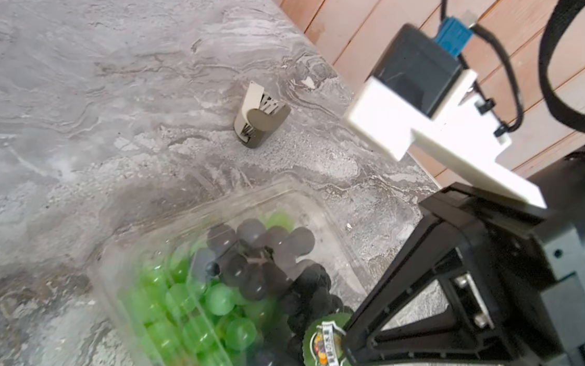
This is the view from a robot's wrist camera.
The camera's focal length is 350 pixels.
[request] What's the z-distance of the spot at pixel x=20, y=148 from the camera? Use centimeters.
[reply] 25.1 centimeters.
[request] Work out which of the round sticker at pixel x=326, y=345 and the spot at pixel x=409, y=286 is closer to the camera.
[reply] The spot at pixel x=409, y=286.
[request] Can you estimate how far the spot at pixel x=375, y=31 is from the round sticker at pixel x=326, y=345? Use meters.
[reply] 0.463 meters.
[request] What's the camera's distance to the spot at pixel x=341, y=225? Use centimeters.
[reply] 36.4 centimeters.
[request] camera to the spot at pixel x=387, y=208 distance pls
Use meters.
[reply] 0.415 meters.
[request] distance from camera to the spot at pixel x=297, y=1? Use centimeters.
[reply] 56.6 centimeters.
